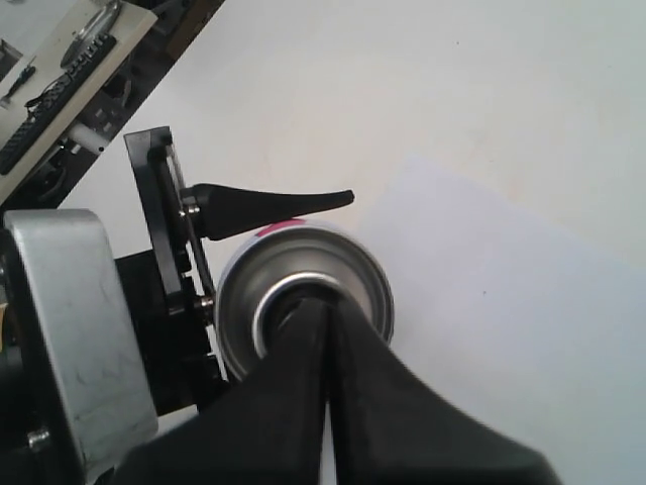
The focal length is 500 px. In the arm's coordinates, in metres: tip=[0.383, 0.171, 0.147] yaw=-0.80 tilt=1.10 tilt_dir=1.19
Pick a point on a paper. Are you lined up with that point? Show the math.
Paper: pixel (521, 322)
Where the gripper would land if it went straight down: (539, 457)
Offset right in the picture ≈ 0.005 m (measured parallel to the ground, though from here the point appears left of the landing spot)
Offset up in the picture ≈ 0.064 m
Picture right, in the arm's axes = (cos(yaw), sin(yaw)) = (cos(-0.80), sin(-0.80)) = (0.697, -0.717)
Picture up, in the arm's axes = (-sin(yaw), cos(yaw)) = (0.717, 0.697)
Move = offset right * picture right + offset up * picture up = 0.005 * (0.697, -0.717) + 0.064 * (0.717, 0.697) = (0.049, 0.041) m
Target = tip + move = (0.383, 0.171) + (0.049, 0.041) = (0.432, 0.212) m
Distance to move = sqrt(0.049^2 + 0.041^2) = 0.064 m
Lined up (within 0.02 m)? 0.064 >= 0.02, so no
